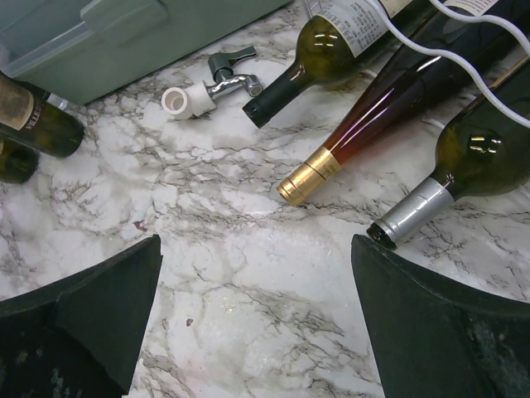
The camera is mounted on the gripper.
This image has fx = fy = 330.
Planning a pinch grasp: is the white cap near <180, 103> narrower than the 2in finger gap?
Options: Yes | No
Yes

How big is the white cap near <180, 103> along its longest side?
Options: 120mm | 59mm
59mm

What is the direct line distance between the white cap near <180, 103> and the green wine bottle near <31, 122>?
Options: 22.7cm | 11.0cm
22.7cm

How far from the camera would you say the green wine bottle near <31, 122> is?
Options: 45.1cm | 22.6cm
45.1cm

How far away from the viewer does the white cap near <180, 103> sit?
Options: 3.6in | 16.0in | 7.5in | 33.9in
16.0in

